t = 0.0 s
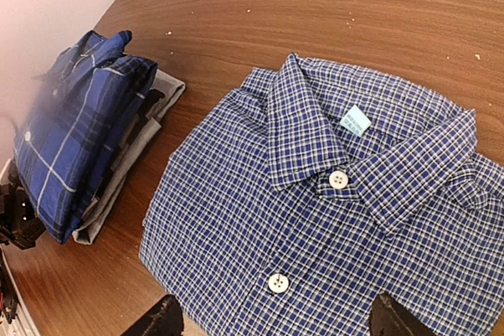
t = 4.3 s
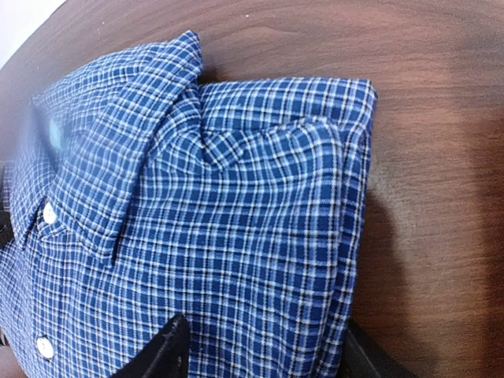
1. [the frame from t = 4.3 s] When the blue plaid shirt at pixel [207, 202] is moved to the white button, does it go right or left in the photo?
Left
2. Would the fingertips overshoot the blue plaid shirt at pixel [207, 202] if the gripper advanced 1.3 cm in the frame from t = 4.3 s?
No
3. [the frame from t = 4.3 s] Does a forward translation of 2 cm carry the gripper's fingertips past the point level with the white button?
No
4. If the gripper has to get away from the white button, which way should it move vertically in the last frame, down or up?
Down
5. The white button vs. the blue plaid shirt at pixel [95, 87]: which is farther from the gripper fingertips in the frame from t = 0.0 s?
The blue plaid shirt
